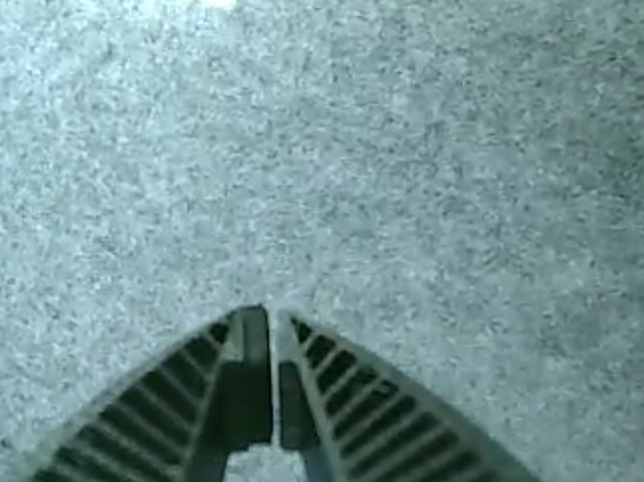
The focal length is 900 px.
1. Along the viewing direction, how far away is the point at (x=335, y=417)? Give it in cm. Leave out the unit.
11.1
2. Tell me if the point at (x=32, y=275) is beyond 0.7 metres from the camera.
no
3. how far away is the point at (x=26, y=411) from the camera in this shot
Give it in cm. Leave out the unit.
29.0
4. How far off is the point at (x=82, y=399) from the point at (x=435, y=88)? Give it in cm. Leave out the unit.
14.6
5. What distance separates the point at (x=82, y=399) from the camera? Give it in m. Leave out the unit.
0.288
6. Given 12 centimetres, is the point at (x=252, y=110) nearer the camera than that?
no
